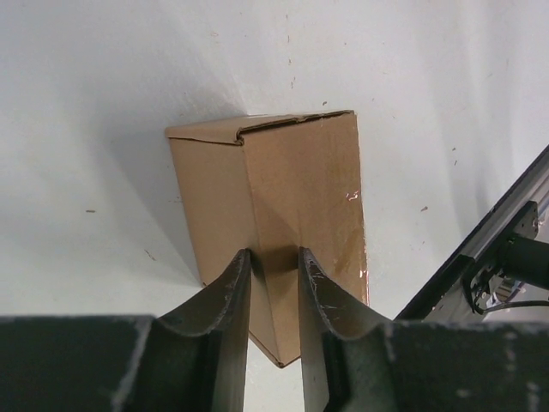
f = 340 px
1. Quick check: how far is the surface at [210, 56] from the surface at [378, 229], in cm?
They're about 22.4 centimeters apart.
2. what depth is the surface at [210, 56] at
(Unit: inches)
Around 8.3 inches.
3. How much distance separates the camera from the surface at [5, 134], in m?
Approximately 0.162 meters.
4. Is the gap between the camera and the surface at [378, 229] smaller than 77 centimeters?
Yes.
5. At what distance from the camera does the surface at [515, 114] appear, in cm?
Maybe 45.0 centimeters.
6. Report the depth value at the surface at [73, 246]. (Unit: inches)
Estimated at 7.4 inches.
